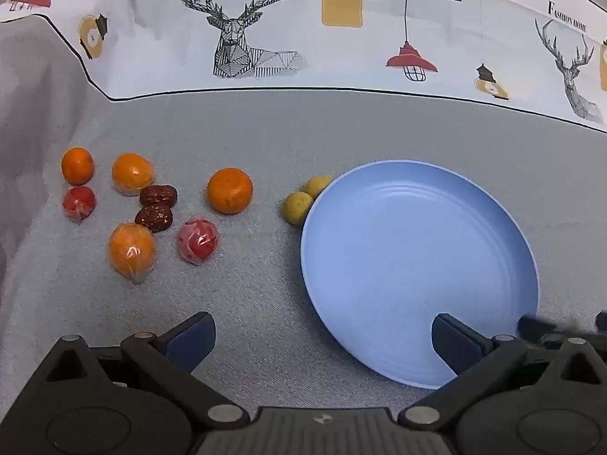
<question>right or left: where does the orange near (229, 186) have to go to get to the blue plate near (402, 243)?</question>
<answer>right</answer>
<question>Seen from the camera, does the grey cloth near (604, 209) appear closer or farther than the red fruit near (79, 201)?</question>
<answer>farther</answer>
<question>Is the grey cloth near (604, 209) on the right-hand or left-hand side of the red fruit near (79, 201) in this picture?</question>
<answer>right</answer>
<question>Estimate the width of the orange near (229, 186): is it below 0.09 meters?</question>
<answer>yes</answer>
